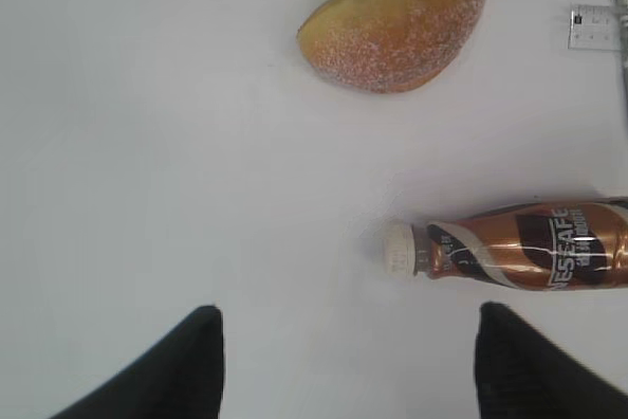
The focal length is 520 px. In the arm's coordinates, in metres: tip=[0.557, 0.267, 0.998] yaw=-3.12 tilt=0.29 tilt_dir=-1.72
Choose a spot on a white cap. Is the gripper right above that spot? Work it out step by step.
White cap: at (400, 243)
Where the gripper would land: (327, 223)
Gap right in the picture ≈ 0.044 m
Gap up in the picture ≈ -0.009 m
Picture right, in the arm's axes = (cos(yaw), sin(yaw)) = (cos(-3.12), sin(-3.12)) = (-1.000, -0.022)
Picture up, in the arm's axes = (-sin(yaw), cos(yaw)) = (0.022, -1.000)
Move = gap right × picture right + gap up × picture up = 0.044 × (-1.000, -0.022) + (-0.009) × (0.022, -1.000) = (-0.044, 0.008) m
New position = tip + move = (0.557, 0.267) + (-0.044, 0.008) = (0.513, 0.275) m
Length of the move = √((-0.044)² + 0.008²) = 0.045 m
Lined up (within 0.02 m)? 0.045 ≥ 0.02, so no
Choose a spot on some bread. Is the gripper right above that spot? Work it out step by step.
Bread: at (388, 32)
Where the gripper would land: (327, 223)
Gap right in the picture ≈ 0.031 m
Gap up in the picture ≈ 0.112 m
Picture right, in the arm's axes = (cos(yaw), sin(yaw)) = (cos(-3.12), sin(-3.12)) = (-1.000, -0.022)
Picture up, in the arm's axes = (-sin(yaw), cos(yaw)) = (0.022, -1.000)
Move = gap right × picture right + gap up × picture up = 0.031 × (-1.000, -0.022) + 0.112 × (0.022, -1.000) = (-0.029, -0.113) m
New position = tip + move = (0.557, 0.267) + (-0.029, -0.113) = (0.528, 0.154) m
Length of the move = √((-0.029)² + (-0.113)²) = 0.117 m
Lined up (within 0.02 m)? 0.117 ≥ 0.02, so no
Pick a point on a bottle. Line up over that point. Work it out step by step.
Bottle: at (603, 243)
Where the gripper would land: (327, 223)
Gap right in the picture ≈ 0.160 m
Gap up in the picture ≈ -0.005 m
Picture right, in the arm's axes = (cos(yaw), sin(yaw)) = (cos(-3.12), sin(-3.12)) = (-1.000, -0.022)
Picture up, in the arm's axes = (-sin(yaw), cos(yaw)) = (0.022, -1.000)
Move = gap right × picture right + gap up × picture up = 0.160 × (-1.000, -0.022) + (-0.005) × (0.022, -1.000) = (-0.160, 0.001) m
New position = tip + move = (0.557, 0.267) + (-0.160, 0.001) = (0.397, 0.268) m
Length of the move = √((-0.160)² + 0.001²) = 0.160 m
Lined up before moving (within 0.02 m)? 0.160 ≥ 0.02, so no
